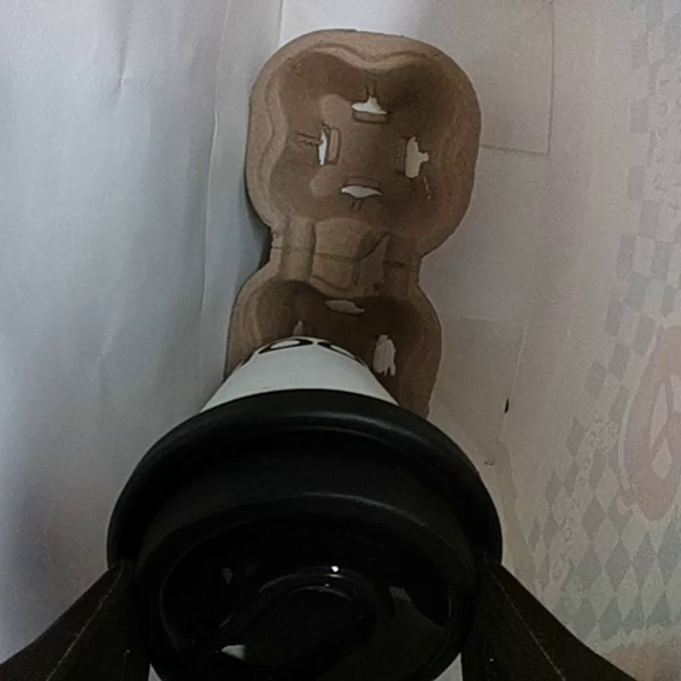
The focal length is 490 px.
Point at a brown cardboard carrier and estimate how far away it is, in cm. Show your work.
Position in the image: (365, 138)
Edge pixels: (250, 195), (451, 232)
Size in the image = sqrt((451 - 250)^2 + (232 - 195)^2) = 204 px
True size: about 9.9 cm
Depth = focal length * true size / size in the image = 490 * 9.9 / 204 = 23.8 cm
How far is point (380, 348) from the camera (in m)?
0.254
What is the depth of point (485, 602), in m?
0.079
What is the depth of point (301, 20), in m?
0.238
